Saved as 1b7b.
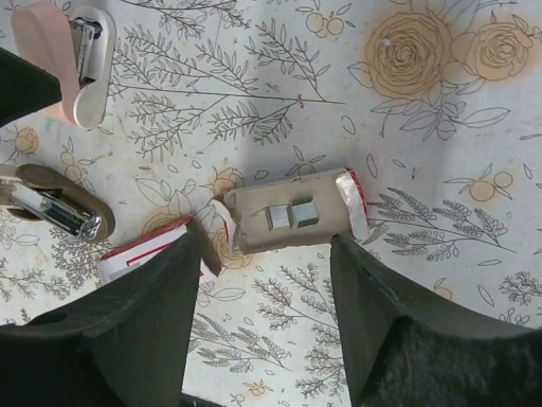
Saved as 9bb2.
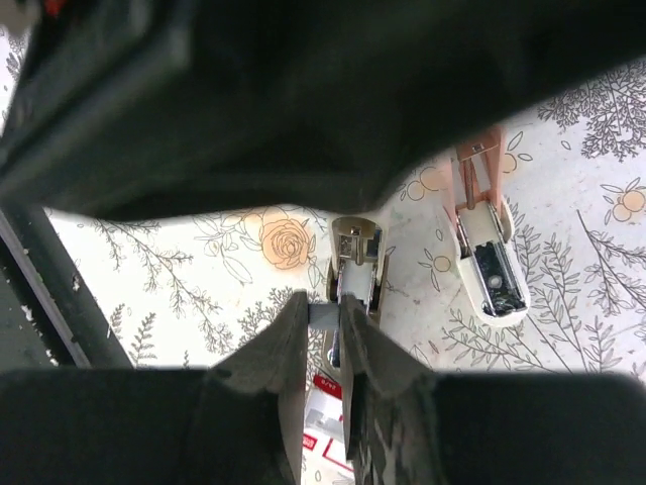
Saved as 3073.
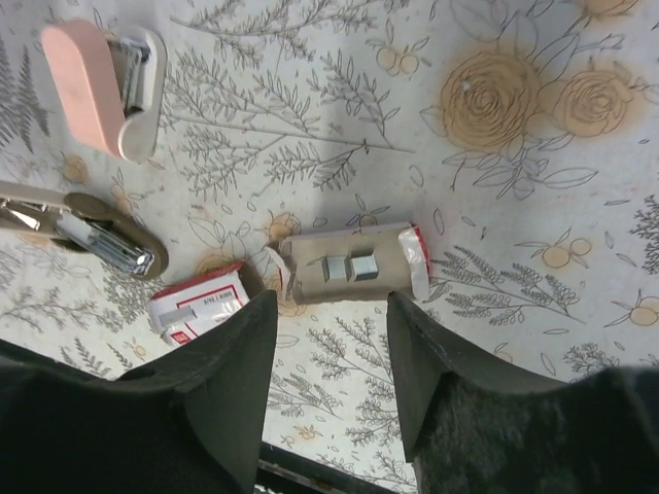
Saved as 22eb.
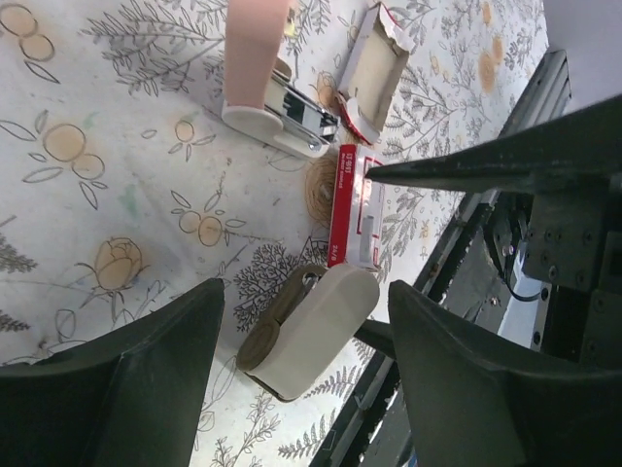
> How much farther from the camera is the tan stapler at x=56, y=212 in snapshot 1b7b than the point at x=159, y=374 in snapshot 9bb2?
21.9 cm
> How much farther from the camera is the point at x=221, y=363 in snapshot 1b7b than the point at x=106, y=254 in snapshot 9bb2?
4.5 cm
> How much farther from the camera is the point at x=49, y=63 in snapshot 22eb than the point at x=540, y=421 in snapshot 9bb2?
8.8 cm
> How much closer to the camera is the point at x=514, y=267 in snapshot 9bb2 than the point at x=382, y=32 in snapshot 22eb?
5.1 cm
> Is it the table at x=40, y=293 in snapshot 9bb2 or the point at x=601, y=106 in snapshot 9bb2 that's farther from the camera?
the table at x=40, y=293 in snapshot 9bb2
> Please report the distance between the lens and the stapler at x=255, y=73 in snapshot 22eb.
roughly 12.2 cm
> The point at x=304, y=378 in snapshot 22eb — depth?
roughly 16.2 cm
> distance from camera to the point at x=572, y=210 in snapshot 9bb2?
roughly 18.9 cm
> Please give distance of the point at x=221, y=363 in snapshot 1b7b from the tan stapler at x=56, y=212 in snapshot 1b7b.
roughly 14.1 cm
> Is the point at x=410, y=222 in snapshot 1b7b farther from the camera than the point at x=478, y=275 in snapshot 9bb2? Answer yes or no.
yes
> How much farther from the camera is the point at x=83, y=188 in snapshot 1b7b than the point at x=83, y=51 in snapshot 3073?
9.9 cm
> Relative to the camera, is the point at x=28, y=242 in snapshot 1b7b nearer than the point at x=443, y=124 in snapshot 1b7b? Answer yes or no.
no
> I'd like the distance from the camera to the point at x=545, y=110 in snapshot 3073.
roughly 16.8 cm
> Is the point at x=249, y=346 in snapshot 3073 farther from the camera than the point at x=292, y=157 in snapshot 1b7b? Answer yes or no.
no
